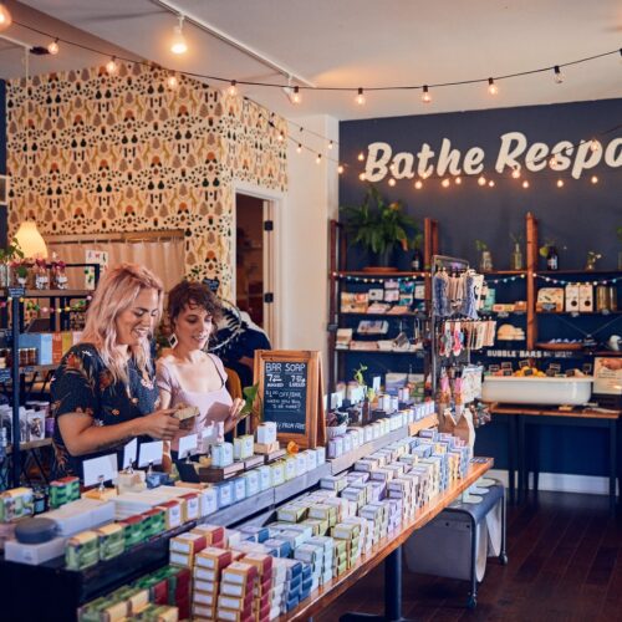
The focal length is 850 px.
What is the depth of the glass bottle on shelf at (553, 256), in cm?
738.9
